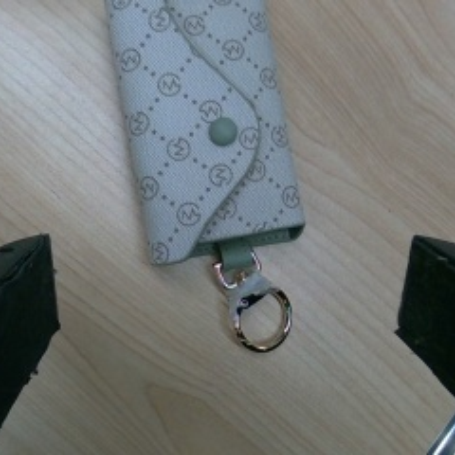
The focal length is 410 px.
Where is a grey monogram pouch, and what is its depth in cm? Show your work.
Location: (192, 44)
Edges: (128, 133), (281, 105)
Size in pixels = √((281 - 128)² + (133 - 105)²) = 156 px
True size ≈ 6.1 cm
Depth = focal length · true size / size in pixels = 410 · 6.1 / 156 = 16.0 cm
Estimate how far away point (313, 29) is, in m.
0.19
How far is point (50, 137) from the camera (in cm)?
16.7
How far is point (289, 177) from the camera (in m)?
0.16
